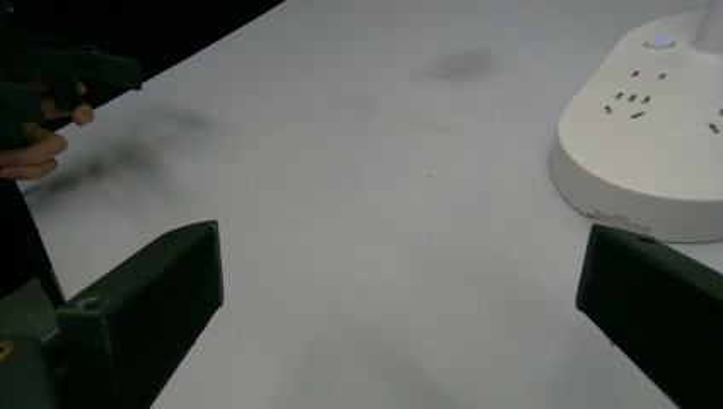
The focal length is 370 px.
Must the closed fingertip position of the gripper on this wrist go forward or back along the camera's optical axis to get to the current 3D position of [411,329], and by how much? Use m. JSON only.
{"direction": "forward", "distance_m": 0.062}

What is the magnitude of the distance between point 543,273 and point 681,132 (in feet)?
0.305

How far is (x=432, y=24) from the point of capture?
0.400m

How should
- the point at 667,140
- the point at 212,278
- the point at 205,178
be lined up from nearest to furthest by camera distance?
the point at 212,278, the point at 667,140, the point at 205,178

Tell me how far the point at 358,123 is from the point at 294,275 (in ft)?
0.476

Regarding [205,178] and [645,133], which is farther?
[205,178]

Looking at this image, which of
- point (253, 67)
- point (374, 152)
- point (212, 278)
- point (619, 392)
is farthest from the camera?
point (253, 67)

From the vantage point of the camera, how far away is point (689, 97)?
0.612 feet

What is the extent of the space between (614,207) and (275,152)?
23.9 centimetres

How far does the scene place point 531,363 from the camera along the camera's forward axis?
0.495ft

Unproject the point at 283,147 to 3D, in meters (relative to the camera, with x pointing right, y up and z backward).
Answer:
(-0.065, 0.048, -0.312)

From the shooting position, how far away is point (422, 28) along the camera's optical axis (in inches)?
15.74

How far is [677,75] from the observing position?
20.0cm

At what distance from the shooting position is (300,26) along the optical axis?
51.0cm

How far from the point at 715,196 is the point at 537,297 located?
0.079 m

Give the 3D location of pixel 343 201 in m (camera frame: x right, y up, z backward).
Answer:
(-0.011, 0.001, -0.247)

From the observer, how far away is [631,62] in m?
0.219

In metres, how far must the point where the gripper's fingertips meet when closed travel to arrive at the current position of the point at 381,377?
0.087

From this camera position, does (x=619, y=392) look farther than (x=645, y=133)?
No

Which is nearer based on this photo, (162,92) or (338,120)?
(338,120)

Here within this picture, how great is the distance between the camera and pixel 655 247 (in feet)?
0.246

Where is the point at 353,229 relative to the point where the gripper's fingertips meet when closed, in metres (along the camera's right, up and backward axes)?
(-0.013, -0.009, -0.115)

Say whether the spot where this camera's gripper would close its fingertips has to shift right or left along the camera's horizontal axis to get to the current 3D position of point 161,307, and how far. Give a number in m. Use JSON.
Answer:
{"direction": "left", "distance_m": 0.045}

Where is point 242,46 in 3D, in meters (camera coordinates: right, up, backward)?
(-0.165, 0.220, -0.517)

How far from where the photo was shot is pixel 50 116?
0.324 meters

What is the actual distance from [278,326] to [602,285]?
6.14 inches

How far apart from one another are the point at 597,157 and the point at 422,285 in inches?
4.14
